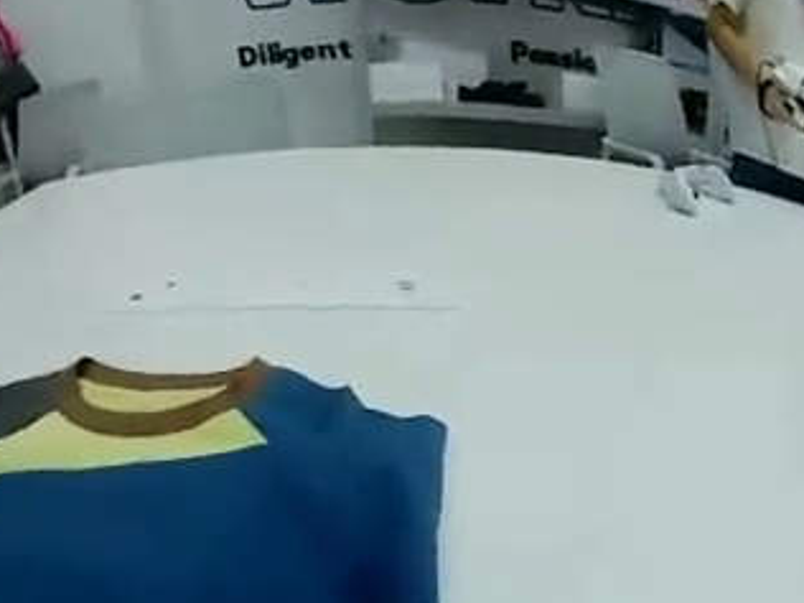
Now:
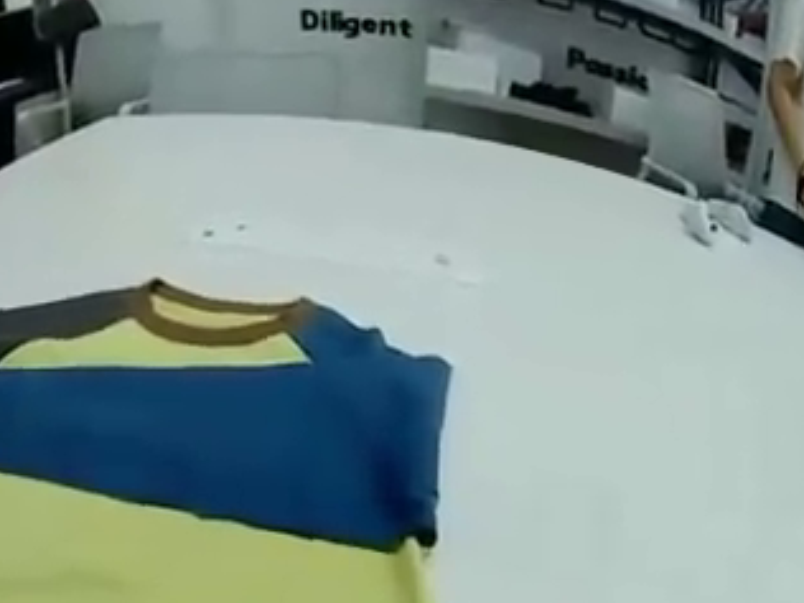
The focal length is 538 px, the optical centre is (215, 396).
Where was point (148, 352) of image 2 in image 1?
[76, 450]
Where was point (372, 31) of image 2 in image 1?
[312, 58]
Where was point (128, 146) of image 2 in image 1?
[61, 212]
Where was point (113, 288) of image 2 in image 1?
[37, 375]
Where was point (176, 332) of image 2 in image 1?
[108, 422]
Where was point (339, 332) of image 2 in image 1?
[301, 397]
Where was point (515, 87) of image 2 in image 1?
[462, 91]
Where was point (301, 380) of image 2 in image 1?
[257, 468]
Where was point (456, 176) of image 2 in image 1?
[416, 189]
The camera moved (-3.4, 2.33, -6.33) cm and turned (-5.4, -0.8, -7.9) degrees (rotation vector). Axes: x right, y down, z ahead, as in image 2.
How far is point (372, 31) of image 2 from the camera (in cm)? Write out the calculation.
In image 1: (312, 58)
Lens distortion: too large to triangulate
Depth ≈ 202.5 cm
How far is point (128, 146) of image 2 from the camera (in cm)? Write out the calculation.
In image 1: (61, 212)
Lens distortion: too large to triangulate
Depth ≈ 84.2 cm
